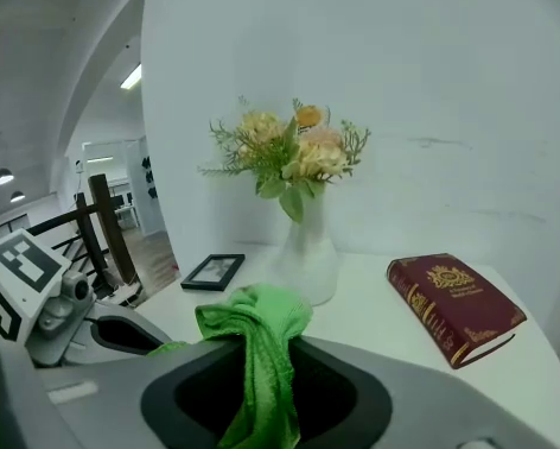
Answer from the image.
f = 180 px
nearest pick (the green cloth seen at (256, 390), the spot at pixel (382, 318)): the green cloth seen at (256, 390)
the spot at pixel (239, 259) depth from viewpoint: 46.1 cm
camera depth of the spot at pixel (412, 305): 24.2 cm
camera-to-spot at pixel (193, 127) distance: 55.7 cm
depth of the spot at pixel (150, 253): 273.7 cm
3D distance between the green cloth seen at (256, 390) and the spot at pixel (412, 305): 29.4 cm
